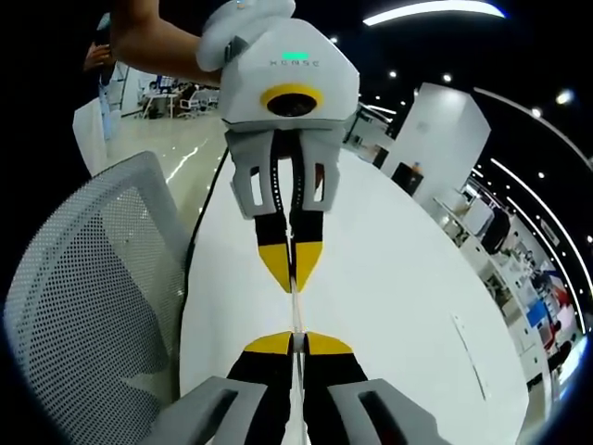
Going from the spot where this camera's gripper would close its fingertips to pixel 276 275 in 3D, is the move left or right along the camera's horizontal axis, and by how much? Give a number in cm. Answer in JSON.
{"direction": "left", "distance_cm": 2.7}

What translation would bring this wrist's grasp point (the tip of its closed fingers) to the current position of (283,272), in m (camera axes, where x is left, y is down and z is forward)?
(0.022, -0.028, 0.027)

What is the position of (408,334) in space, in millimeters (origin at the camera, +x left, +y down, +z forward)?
(-207, 177, 289)

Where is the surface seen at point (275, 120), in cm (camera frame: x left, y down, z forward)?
(1.3, -7.2, 10.4)

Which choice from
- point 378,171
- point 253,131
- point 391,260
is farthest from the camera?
point 378,171

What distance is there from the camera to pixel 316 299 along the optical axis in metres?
0.291

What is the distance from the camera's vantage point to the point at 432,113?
5.335 ft

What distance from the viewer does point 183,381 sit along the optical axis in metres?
0.138

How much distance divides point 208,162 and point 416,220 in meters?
2.470

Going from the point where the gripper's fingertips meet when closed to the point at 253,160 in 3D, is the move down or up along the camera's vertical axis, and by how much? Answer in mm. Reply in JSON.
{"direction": "up", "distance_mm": 112}

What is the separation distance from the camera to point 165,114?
3448mm

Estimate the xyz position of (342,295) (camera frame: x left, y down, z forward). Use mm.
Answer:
(-78, 96, 315)

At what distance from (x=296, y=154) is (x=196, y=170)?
2414 millimetres

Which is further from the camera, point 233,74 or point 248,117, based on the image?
point 248,117

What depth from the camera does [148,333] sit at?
0.157m

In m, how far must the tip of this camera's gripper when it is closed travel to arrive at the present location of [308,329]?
0.137

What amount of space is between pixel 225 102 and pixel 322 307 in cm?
28.0

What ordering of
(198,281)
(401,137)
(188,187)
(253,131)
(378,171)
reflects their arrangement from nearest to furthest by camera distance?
(253,131) < (198,281) < (378,171) < (188,187) < (401,137)

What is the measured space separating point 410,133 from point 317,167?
2.707 metres

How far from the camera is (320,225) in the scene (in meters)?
0.147

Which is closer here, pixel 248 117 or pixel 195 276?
pixel 248 117

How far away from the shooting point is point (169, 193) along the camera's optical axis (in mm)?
250

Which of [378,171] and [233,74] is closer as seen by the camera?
[233,74]

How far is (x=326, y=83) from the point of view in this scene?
2.61 inches

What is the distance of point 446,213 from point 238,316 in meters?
2.627

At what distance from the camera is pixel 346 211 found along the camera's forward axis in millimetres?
571

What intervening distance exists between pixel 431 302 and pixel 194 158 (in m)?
2.835
